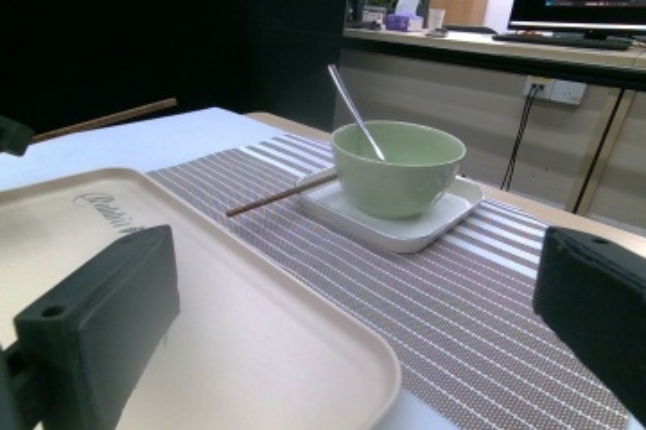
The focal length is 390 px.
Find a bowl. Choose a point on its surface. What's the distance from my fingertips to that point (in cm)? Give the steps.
Where the fingertips would meet: pixel (351, 244), depth ≈ 11.2 cm
Bowl: pixel (393, 187), depth ≈ 32.4 cm
Forward = object depth − fingertip depth = 32.4 − 11.2 = 21.2 cm
Right of the fingertips ≈ 5.3 cm
Down from the fingertips ≈ -3.2 cm
Distance = √(forward² + right² + down²) = √(21.2² + 5.3² + (-3.2)²) = 22.1 cm
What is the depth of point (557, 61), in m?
1.018
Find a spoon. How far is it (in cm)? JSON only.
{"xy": [366, 135], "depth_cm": 39.8}
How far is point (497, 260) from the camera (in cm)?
31.5
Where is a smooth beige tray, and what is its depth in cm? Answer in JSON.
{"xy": [270, 362], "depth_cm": 21.8}
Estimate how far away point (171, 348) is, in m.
0.224
